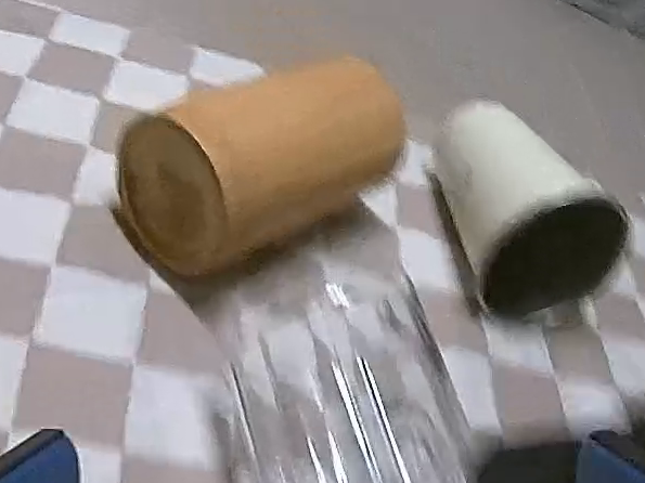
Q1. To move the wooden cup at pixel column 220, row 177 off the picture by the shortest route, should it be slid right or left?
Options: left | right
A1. left

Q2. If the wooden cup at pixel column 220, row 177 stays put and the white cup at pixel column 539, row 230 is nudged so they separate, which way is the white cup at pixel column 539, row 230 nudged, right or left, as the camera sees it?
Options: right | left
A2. right

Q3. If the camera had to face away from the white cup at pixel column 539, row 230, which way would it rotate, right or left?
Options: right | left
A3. left

